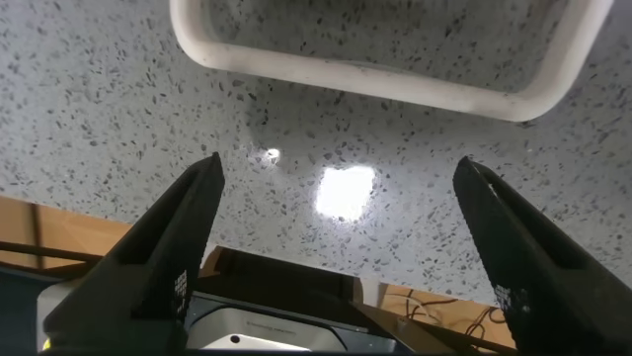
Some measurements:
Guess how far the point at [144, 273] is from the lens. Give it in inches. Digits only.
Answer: 2.9
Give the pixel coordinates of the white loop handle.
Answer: [395, 84]
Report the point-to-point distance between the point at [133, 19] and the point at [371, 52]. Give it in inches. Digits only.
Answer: 4.4
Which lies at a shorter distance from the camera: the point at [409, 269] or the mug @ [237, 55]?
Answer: no mug in this image
